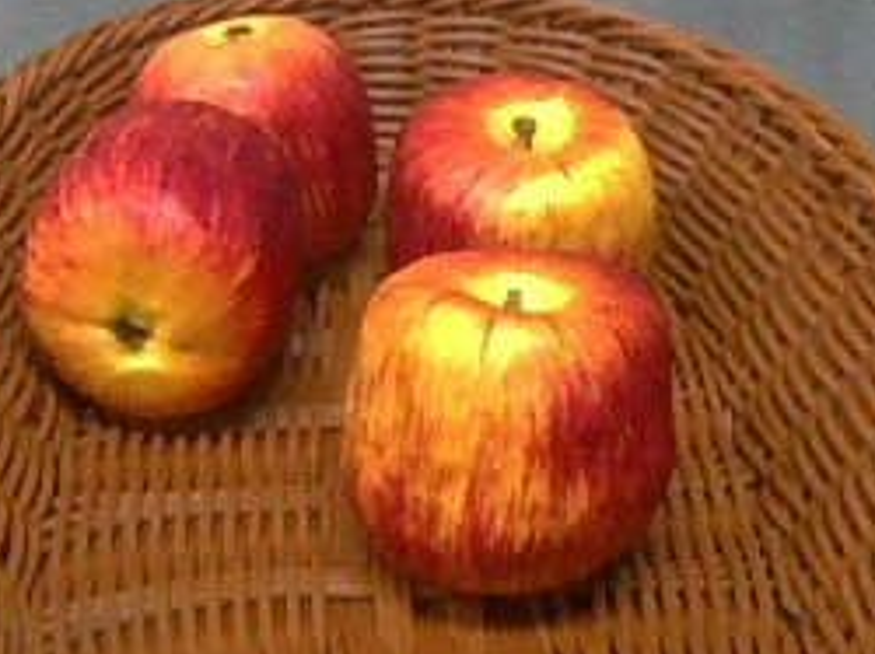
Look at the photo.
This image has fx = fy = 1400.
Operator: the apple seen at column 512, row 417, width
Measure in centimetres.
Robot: It measures about 6.4 cm.
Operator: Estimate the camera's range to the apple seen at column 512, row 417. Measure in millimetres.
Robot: Around 256 mm.
